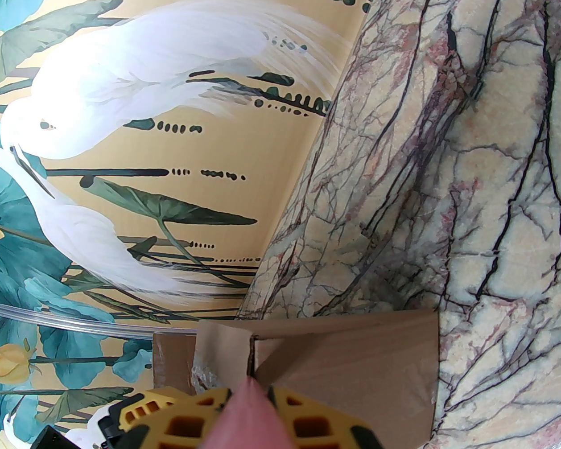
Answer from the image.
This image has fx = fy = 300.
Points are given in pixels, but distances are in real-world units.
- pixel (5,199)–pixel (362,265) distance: 69.0 cm
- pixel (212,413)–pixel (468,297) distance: 21.3 cm
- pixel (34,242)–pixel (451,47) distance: 83.4 cm
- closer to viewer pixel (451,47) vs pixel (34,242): pixel (451,47)
